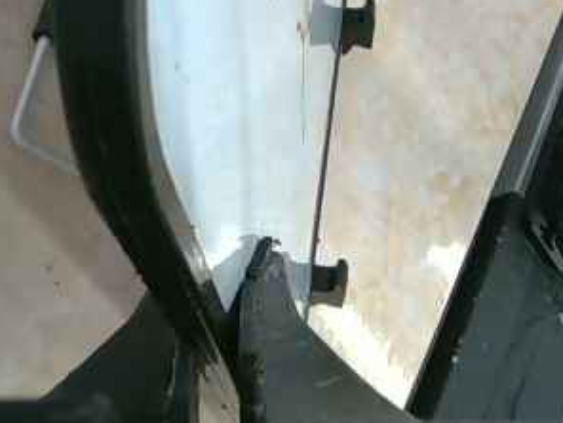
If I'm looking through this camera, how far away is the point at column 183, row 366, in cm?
9.1 cm

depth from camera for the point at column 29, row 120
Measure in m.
0.273 m

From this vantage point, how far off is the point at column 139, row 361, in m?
0.090 m

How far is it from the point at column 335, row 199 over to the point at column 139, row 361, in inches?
12.2 in

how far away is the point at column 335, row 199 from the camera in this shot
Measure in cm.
39.6 cm

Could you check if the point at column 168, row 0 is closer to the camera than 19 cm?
yes

